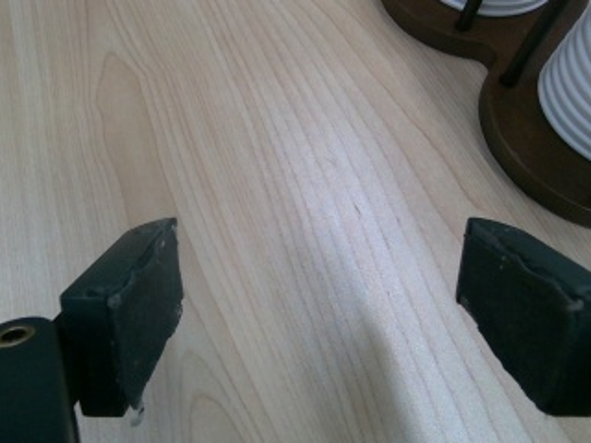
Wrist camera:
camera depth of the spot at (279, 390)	140 mm
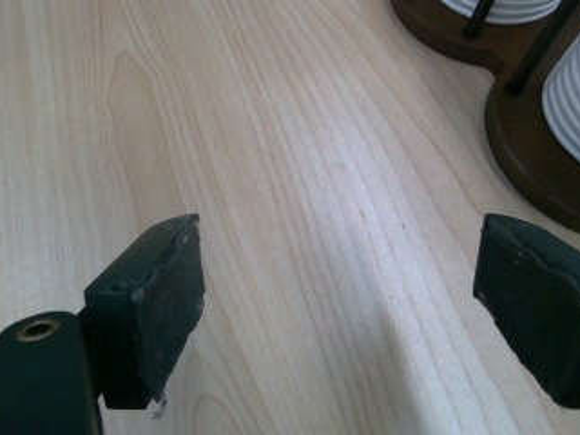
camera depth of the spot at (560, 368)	68 mm
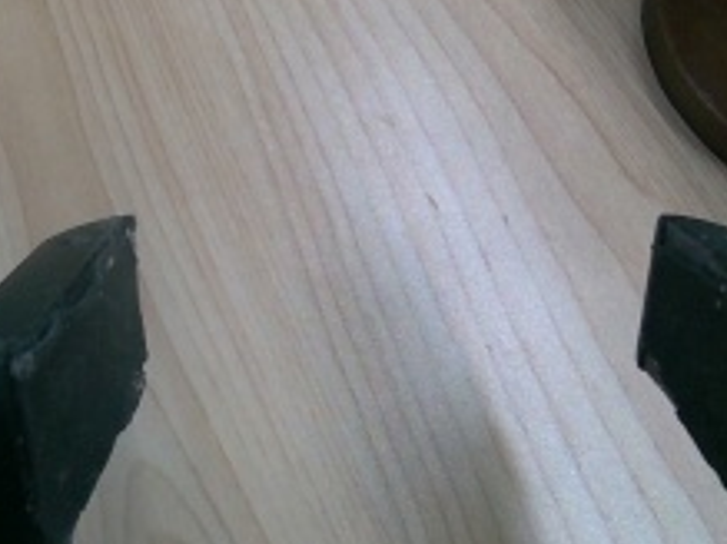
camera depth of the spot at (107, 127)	177 mm
